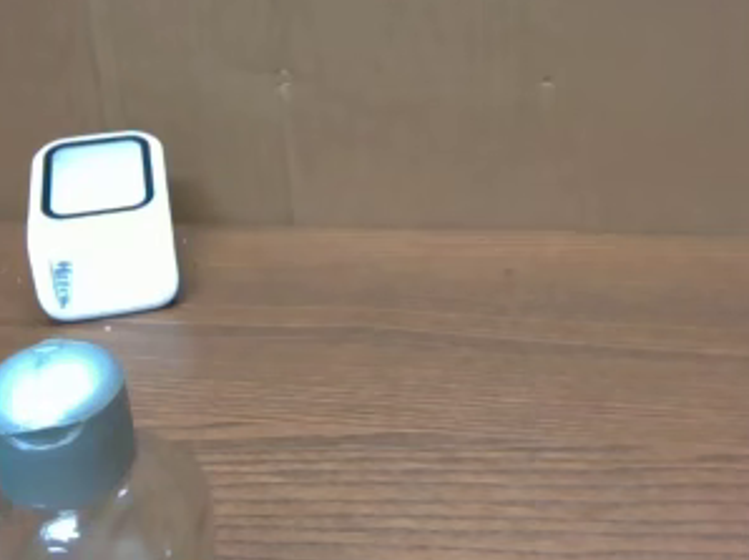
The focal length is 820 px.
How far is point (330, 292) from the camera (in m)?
0.55
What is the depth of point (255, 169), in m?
0.64
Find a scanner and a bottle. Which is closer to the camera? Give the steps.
Scanner: pixel (104, 219), depth ~ 51.7 cm
Bottle: pixel (96, 558), depth ~ 17.9 cm
Depths: 17.9 < 51.7
Closer: bottle
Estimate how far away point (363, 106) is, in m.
0.61
